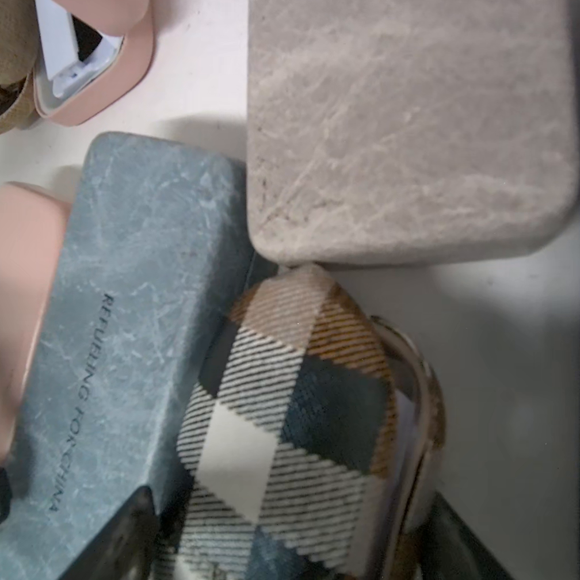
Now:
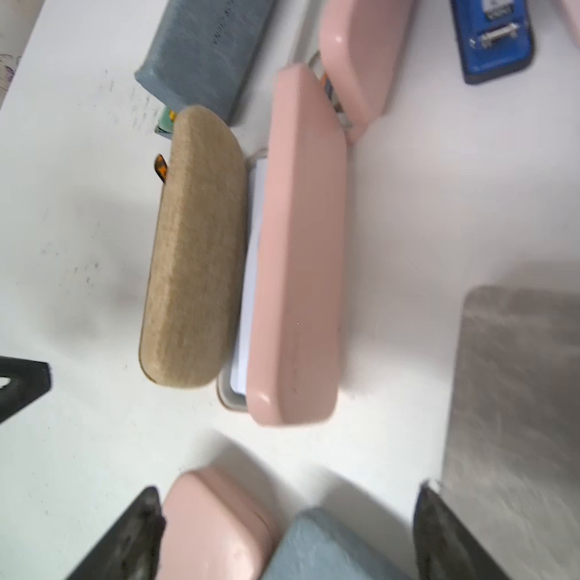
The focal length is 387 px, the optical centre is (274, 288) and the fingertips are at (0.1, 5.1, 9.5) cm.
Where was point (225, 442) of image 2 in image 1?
[64, 171]
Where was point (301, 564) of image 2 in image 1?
[98, 189]
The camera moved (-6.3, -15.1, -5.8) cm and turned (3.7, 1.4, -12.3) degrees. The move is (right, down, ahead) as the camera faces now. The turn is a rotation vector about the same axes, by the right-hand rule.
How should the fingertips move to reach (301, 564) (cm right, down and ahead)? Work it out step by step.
In image 1: (98, 189)
Lens distortion: small
Corrected for the turn = (98, 189) rotated by (-3.7, -1.4, 12.3) degrees = (112, 178)
Shift in y = 178 - 564 = -386 px
Pixels from centre = 178 - 288 = -110 px
Depth = (focal length * move down - pixels from centre * move ahead) / shift = (387 * (-15.1) - (-110) * (-5.8)) / (-386) = (-5843.7 - 638) / (-386) = -6481.7 / (-386) = 16.8 cm
Right of the camera ~ 1.2 cm
Down from the camera ~ 11.2 cm
Offset = (right, down, depth) - fingertips = (1.2, 11.2, 16.8) - (0.1, 5.1, 9.5) = (1.1, 6.1, 7.3) cm
Would closing now pinch that exact spot? no
